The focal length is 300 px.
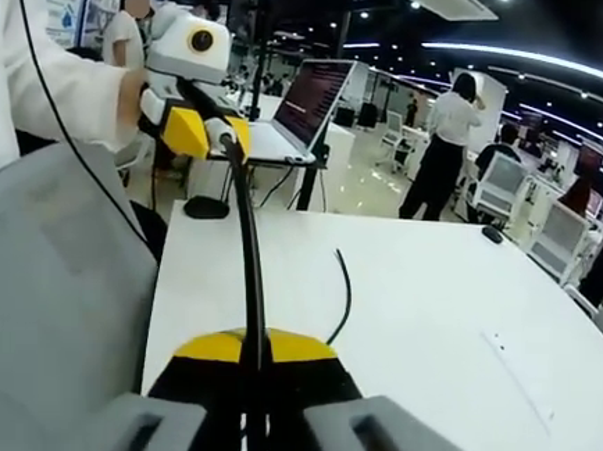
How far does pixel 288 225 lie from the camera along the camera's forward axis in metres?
0.67

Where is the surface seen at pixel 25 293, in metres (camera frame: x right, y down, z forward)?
(-0.237, 0.069, 0.166)

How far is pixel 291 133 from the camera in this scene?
738 millimetres

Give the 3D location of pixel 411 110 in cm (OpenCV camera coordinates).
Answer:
(220.4, -215.7, 508.0)

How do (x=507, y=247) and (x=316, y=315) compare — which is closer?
(x=316, y=315)

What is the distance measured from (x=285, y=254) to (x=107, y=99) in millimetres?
414

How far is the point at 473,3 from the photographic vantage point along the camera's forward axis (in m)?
2.08

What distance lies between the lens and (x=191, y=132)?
17.8 centimetres

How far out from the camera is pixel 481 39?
11.169ft

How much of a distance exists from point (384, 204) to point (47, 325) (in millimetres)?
3289

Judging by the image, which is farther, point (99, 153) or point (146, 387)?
point (99, 153)

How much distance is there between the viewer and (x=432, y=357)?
40.1 cm

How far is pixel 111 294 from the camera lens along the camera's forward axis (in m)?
0.30

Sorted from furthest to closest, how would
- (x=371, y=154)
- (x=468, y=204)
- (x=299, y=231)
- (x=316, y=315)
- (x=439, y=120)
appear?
(x=371, y=154) → (x=468, y=204) → (x=439, y=120) → (x=299, y=231) → (x=316, y=315)

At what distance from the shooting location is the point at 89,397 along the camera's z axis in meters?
0.20

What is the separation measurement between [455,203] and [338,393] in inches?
159.71

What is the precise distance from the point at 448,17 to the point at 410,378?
13.563 ft

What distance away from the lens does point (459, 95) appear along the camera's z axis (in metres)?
2.21

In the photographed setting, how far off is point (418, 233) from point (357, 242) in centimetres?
24.7

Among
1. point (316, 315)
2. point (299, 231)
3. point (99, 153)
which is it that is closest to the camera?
point (99, 153)

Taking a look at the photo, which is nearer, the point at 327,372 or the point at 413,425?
the point at 413,425

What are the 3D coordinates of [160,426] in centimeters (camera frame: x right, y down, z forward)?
(-2.9, 4.6, 4.8)

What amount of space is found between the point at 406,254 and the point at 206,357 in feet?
2.17
